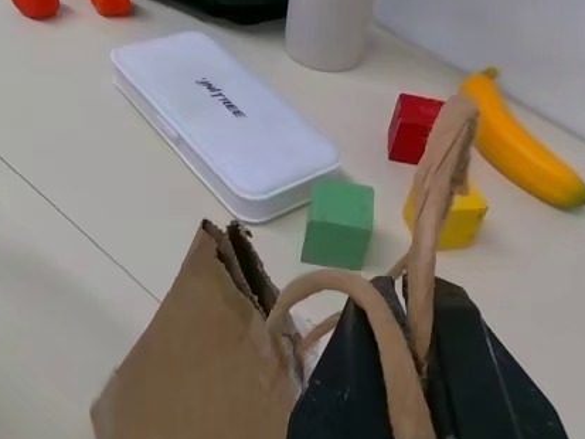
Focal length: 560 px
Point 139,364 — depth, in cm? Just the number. 24.4
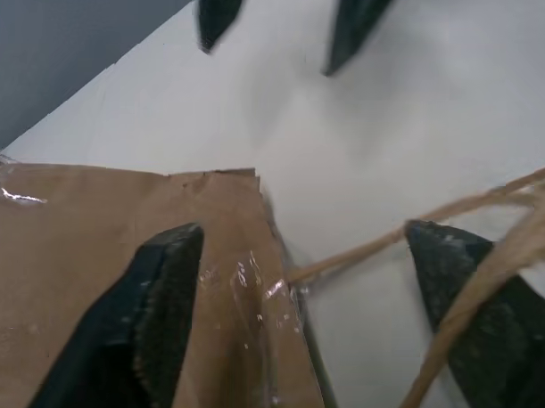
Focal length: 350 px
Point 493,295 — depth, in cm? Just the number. 6.3
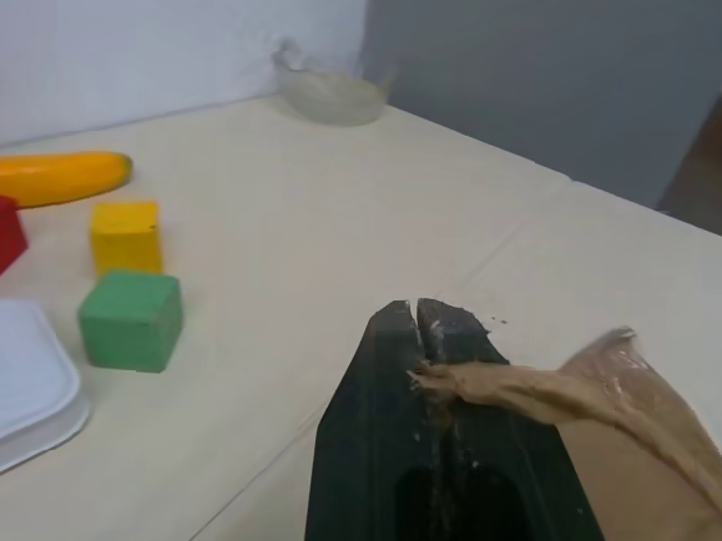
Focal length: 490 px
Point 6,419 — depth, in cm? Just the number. 22.2
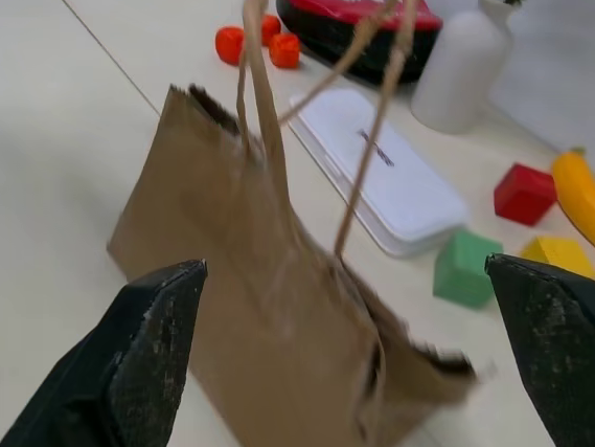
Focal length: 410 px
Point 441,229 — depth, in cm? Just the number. 35.2
